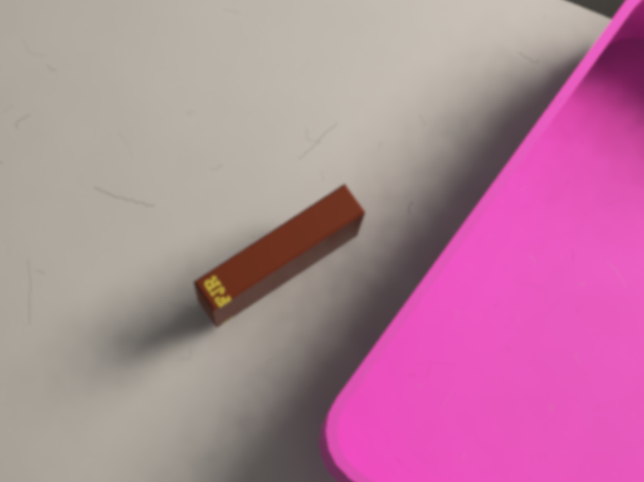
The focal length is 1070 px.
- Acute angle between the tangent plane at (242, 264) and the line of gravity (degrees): 90
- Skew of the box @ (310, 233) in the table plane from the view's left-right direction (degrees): 35
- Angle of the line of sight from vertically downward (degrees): 16
